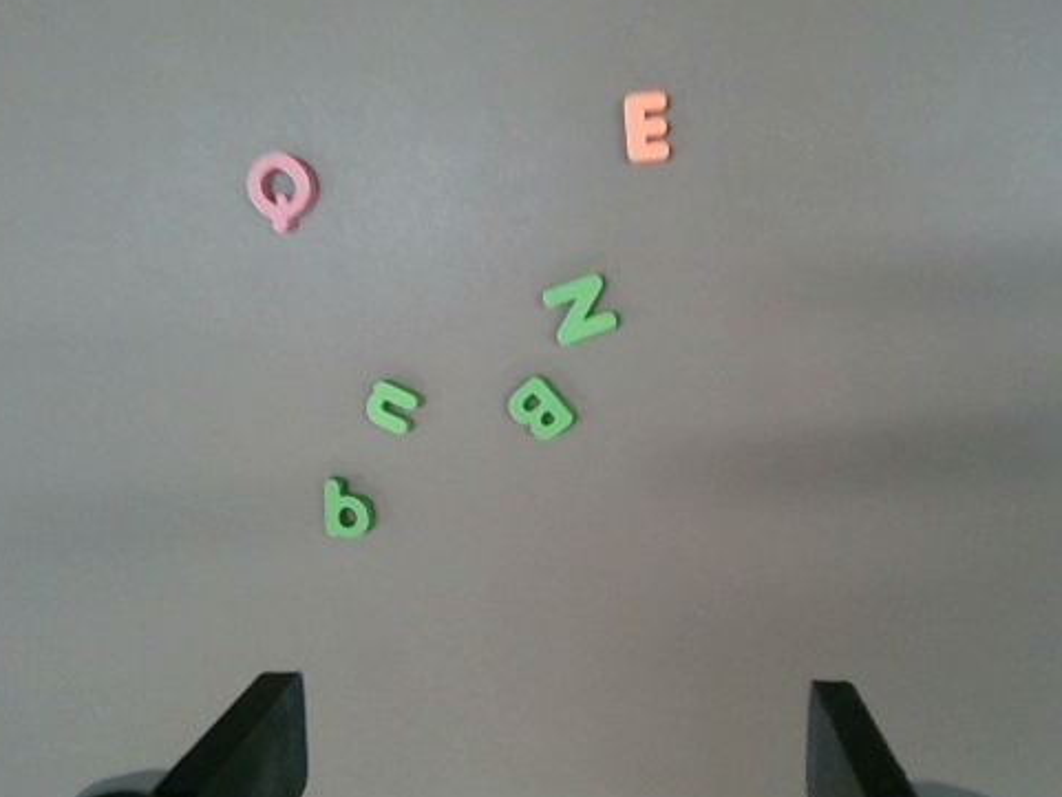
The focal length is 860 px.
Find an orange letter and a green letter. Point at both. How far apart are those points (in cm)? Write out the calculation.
Orange letter: at (645, 129), depth: about 42.2 cm
Green letter: at (539, 409), depth: about 45.0 cm
Offset in the image plane: about 14.9 cm
Depth offset = 45.0 - 42.2 = 2.8 cm
Distance = sqrt(offset in the image plane^2 + depth offset^2) = sqrt(14.9^2 + 2.8^2) = 15.2 cm
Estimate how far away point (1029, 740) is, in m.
0.474
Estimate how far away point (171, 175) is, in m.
0.444
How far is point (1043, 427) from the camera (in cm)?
44.1
